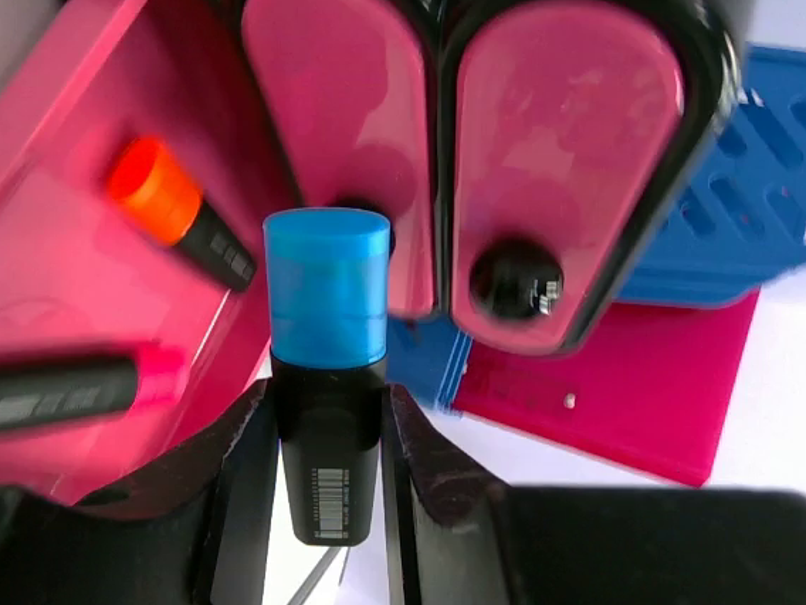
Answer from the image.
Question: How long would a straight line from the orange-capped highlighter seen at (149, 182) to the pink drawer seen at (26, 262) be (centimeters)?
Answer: The distance is about 4.7 cm.

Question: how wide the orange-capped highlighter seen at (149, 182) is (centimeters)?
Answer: Around 2.4 cm, I'd say.

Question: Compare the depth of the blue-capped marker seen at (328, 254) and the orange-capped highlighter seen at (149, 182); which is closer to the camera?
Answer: That would be the blue-capped marker.

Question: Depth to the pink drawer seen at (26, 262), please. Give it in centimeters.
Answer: About 17.7 cm from the camera.

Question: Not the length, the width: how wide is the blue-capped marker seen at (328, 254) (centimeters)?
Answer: I'd estimate 2.7 cm.

